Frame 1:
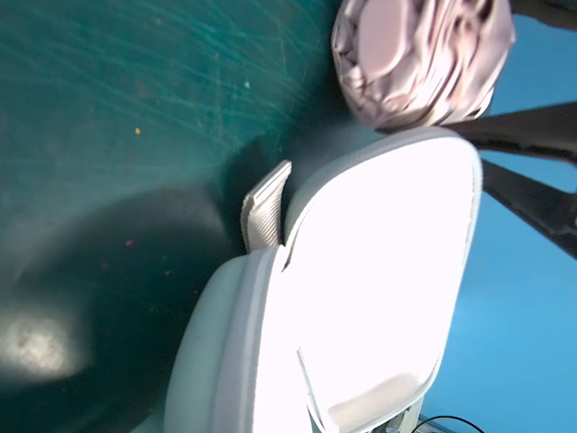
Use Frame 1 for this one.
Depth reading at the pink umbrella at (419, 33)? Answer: About 0.12 m from the camera.
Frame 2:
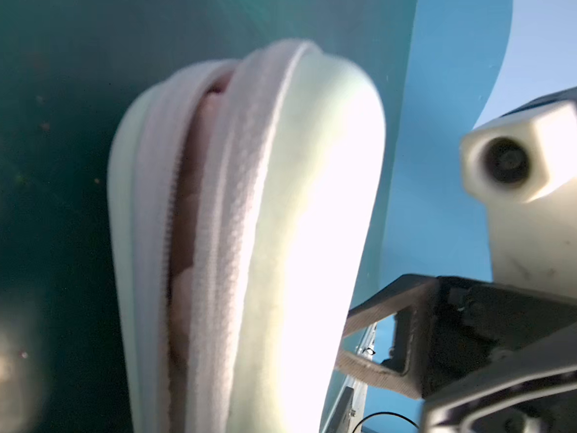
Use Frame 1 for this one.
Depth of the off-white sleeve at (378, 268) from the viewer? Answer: It's roughly 0.16 m from the lens.
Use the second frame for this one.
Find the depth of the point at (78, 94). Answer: 0.06 m.
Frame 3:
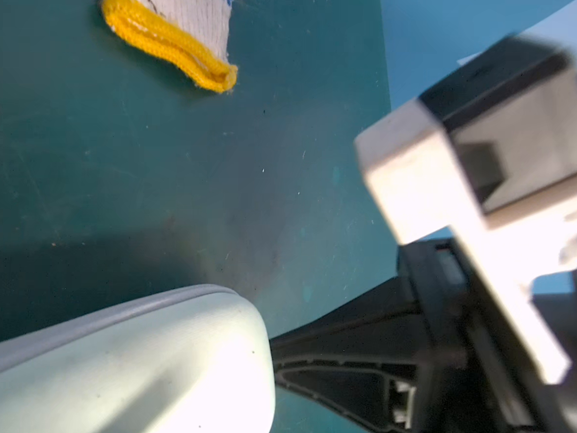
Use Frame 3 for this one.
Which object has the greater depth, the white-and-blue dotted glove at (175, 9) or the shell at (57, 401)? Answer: The white-and-blue dotted glove is farther.
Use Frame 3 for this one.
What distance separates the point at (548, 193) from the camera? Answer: About 0.09 m.
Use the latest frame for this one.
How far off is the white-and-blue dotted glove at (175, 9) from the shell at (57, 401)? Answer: About 0.14 m.
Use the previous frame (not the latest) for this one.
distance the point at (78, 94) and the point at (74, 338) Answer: About 0.05 m, straight-line.
